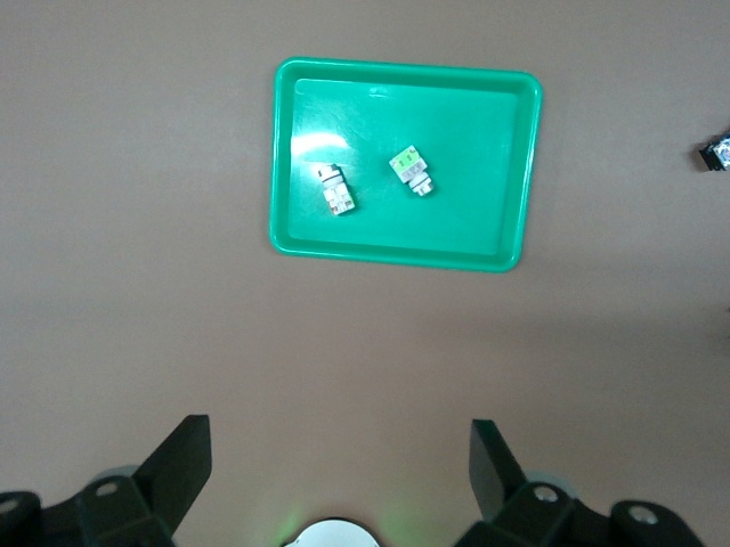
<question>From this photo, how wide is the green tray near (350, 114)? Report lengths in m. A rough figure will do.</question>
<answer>0.34 m</answer>
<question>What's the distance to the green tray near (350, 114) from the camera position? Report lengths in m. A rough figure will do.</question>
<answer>0.58 m</answer>
